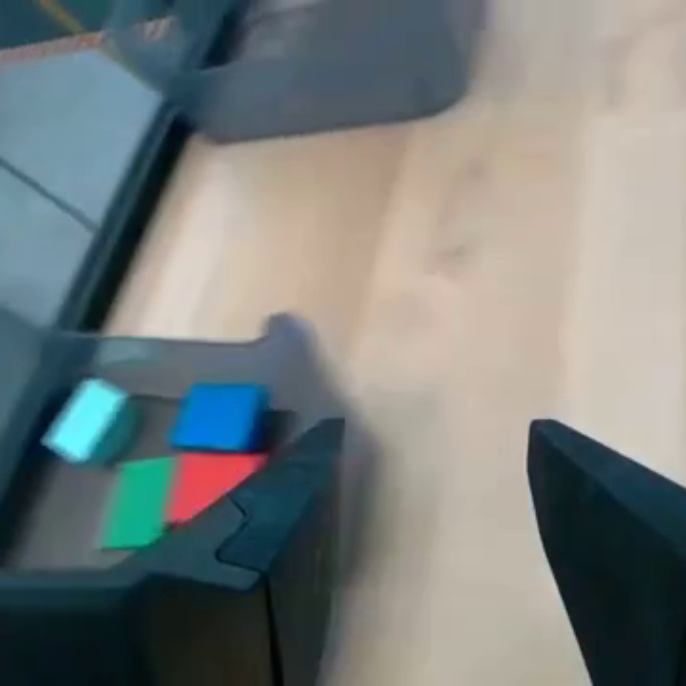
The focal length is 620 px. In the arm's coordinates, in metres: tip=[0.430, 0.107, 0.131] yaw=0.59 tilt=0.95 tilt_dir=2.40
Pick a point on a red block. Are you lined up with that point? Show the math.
Red block: pixel (212, 473)
Going straight down, the gripper lands at: (529, 594)
Error right in the image: about -0.114 m
Error up in the image: about 0.047 m
Image right, in the arm's axes = (cos(yaw), sin(yaw)) = (cos(0.59), sin(0.59)) = (0.831, 0.556)
Image up, in the arm's axes = (-sin(yaw), cos(yaw)) = (-0.556, 0.831)
Move = error right * image right + error up * image up = -0.114 * (0.831, 0.556) + 0.047 * (-0.556, 0.831) = (-0.121, -0.024) m
Goal = tip + move = (0.430, 0.107) + (-0.121, -0.024) = (0.309, 0.083) m
Length of the move = sqrt((-0.121)^2 + (-0.024)^2) = 0.123 m
Lined up (within 0.02 m)? 0.123 >= 0.02, so no
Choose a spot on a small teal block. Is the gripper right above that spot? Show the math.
Small teal block: pixel (90, 435)
Going straight down, the gripper lands at: (529, 594)
Error right in the image: about -0.190 m
Error up in the image: about 0.077 m
Image right, in the arm's axes = (cos(yaw), sin(yaw)) = (cos(0.59), sin(0.59)) = (0.831, 0.556)
Image up, in the arm's axes = (-sin(yaw), cos(yaw)) = (-0.556, 0.831)
Move = error right * image right + error up * image up = -0.190 * (0.831, 0.556) + 0.077 * (-0.556, 0.831) = (-0.201, -0.042) m
Goal = tip + move = (0.430, 0.107) + (-0.201, -0.042) = (0.229, 0.065) m
Length of the move = sqrt((-0.201)^2 + (-0.042)^2) = 0.205 m
Lined up (within 0.02 m)? 0.205 >= 0.02, so no
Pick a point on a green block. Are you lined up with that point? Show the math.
Green block: pixel (143, 475)
Going straight down, the gripper lands at: (529, 594)
Error right in the image: about -0.152 m
Error up in the image: about 0.053 m
Image right, in the arm's axes = (cos(yaw), sin(yaw)) = (cos(0.59), sin(0.59)) = (0.831, 0.556)
Image up, in the arm's axes = (-sin(yaw), cos(yaw)) = (-0.556, 0.831)
Move = error right * image right + error up * image up = -0.152 * (0.831, 0.556) + 0.053 * (-0.556, 0.831) = (-0.156, -0.040) m
Goal = tip + move = (0.430, 0.107) + (-0.156, -0.040) = (0.274, 0.067) m
Length of the move = sqrt((-0.156)^2 + (-0.040)^2) = 0.161 m
Lined up (within 0.02 m)? 0.161 >= 0.02, so no
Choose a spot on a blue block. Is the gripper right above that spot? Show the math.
Blue block: pixel (225, 406)
Going straight down, the gripper lands at: (529, 594)
Error right in the image: about -0.113 m
Error up in the image: about 0.076 m
Image right, in the arm's axes = (cos(yaw), sin(yaw)) = (cos(0.59), sin(0.59)) = (0.831, 0.556)
Image up, in the arm's axes = (-sin(yaw), cos(yaw)) = (-0.556, 0.831)
Move = error right * image right + error up * image up = -0.113 * (0.831, 0.556) + 0.076 * (-0.556, 0.831) = (-0.136, 0.000) m
Goal = tip + move = (0.430, 0.107) + (-0.136, 0.000) = (0.294, 0.107) m
Length of the move = sqrt((-0.136)^2 + 0.000^2) = 0.136 m
Lined up (within 0.02 m)? 0.136 >= 0.02, so no
